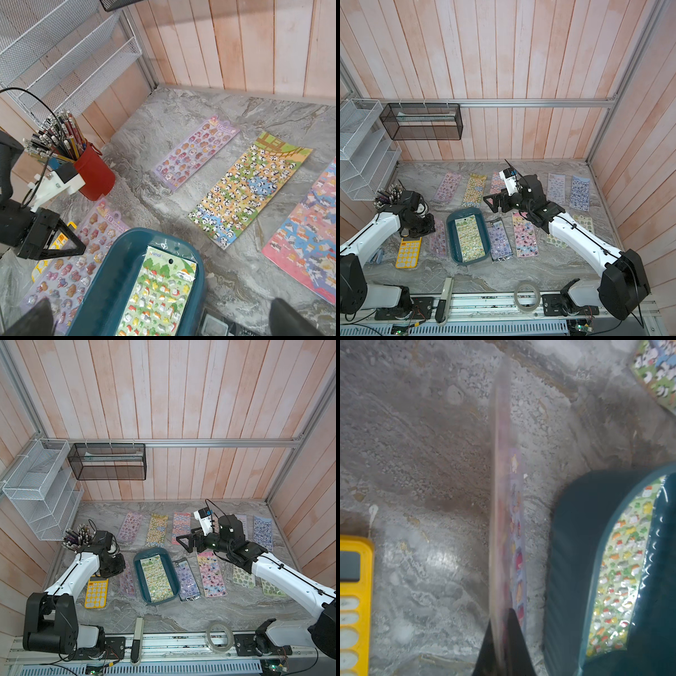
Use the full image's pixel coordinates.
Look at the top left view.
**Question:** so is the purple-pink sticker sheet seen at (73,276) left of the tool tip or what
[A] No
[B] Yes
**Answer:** [B]

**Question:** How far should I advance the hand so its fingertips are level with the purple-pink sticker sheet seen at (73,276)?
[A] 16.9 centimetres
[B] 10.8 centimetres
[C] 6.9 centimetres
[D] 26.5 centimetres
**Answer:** [D]

